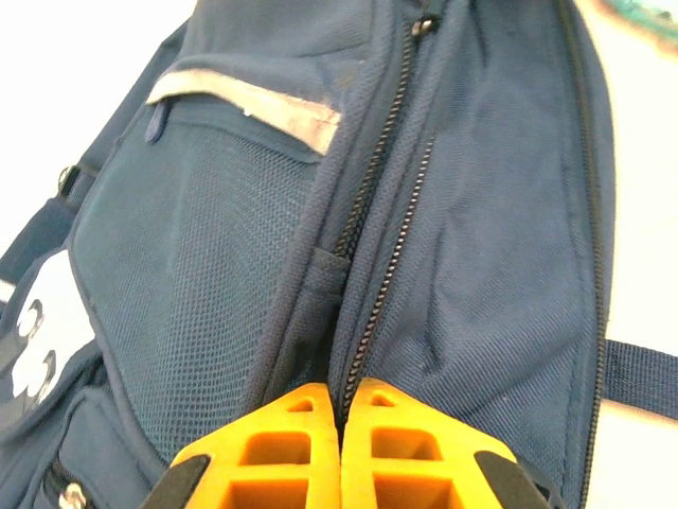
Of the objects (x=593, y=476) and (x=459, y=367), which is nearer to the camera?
(x=459, y=367)

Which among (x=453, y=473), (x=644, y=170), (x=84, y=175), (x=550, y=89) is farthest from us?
(x=84, y=175)

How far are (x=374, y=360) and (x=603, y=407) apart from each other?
0.12 metres

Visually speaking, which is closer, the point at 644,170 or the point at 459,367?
the point at 459,367

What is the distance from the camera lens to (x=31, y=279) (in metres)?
0.26

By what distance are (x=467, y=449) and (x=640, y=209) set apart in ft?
0.59

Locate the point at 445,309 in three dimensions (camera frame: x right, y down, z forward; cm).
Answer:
(3.0, 1.6, 11.3)

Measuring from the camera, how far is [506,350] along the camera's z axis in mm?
113

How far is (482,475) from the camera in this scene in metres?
0.06

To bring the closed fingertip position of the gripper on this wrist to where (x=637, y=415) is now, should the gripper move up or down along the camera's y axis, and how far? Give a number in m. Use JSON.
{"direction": "down", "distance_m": 0.029}

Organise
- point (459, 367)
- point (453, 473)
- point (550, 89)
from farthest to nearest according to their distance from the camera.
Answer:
point (550, 89)
point (459, 367)
point (453, 473)

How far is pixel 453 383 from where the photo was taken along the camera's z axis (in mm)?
108

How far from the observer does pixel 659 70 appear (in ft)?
0.68

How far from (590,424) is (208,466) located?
113 mm

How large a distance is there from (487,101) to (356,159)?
65 millimetres

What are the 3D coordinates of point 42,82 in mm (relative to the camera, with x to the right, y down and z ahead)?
(-308, -179, 431)

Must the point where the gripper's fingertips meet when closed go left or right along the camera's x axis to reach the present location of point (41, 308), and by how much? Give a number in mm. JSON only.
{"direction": "left", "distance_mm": 169}

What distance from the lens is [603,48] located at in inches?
8.92

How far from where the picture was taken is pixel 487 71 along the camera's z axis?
0.14m

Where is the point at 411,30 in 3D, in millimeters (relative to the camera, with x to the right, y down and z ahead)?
(22, -64, 118)

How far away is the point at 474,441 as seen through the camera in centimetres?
6.5

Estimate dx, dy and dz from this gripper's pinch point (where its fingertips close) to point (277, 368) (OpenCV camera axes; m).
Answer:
(-0.015, -0.007, 0.005)

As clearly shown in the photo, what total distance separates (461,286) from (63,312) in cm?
20.5

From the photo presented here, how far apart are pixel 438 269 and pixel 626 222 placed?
128mm

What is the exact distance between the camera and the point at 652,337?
0.17 meters

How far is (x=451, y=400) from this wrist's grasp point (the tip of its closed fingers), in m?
0.03

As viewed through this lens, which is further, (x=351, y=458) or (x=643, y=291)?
(x=643, y=291)
